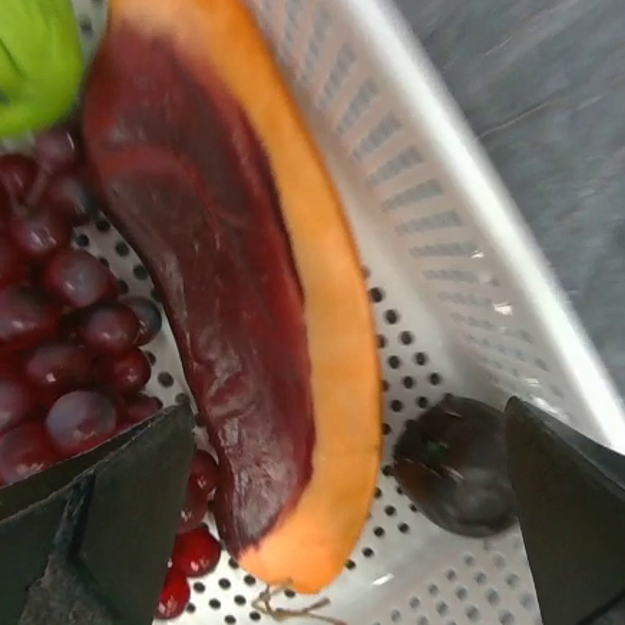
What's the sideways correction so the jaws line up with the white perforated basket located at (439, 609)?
About 4.0 centimetres right.

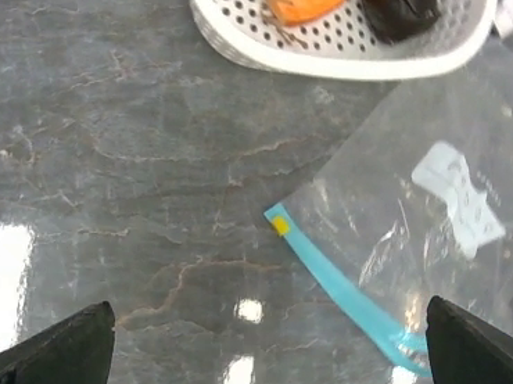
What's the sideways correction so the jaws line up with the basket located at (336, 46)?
About 5.4 centimetres right.

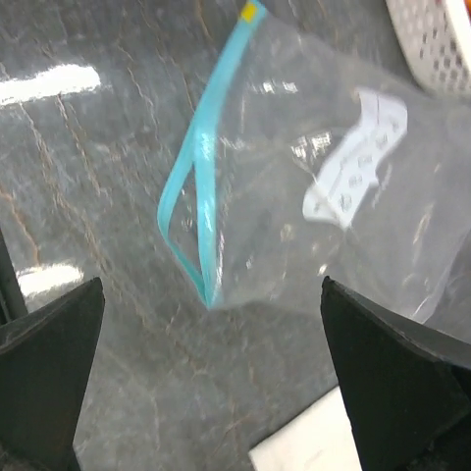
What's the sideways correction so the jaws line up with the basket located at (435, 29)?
About 16.8 centimetres right.

